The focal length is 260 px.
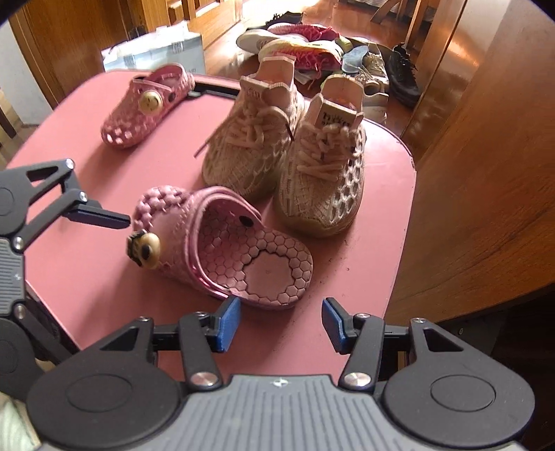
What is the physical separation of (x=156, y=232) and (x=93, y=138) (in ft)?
0.767

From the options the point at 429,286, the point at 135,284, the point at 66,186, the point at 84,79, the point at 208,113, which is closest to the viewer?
the point at 66,186

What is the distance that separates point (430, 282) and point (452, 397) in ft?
0.721

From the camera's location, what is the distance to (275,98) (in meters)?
0.201

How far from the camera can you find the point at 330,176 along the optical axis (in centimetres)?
20.0

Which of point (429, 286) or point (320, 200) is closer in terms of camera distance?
point (320, 200)

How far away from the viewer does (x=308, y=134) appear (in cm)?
19.8

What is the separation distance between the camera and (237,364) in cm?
16.4

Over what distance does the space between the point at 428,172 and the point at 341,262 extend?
200 millimetres

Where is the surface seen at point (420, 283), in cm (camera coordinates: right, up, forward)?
(15.5, -6.1, 24.7)

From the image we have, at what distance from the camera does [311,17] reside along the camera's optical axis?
46.76 inches

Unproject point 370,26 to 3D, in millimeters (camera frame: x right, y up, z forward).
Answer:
(569, 1250, 1195)

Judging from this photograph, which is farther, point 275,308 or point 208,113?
point 208,113

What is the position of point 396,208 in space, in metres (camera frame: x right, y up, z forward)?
(0.112, 0.017, 0.229)

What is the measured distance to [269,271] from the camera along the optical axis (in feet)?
0.587

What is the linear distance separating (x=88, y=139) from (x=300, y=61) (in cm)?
69.2

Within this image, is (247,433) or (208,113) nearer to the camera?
(247,433)

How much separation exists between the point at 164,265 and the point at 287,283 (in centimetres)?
8.4

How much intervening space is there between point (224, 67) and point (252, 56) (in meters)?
0.136

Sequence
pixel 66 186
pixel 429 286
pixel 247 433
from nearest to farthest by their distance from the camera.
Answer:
pixel 247 433
pixel 66 186
pixel 429 286

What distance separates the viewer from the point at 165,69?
0.939ft

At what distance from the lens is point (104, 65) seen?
0.379 metres

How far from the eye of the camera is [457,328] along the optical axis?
0.176m
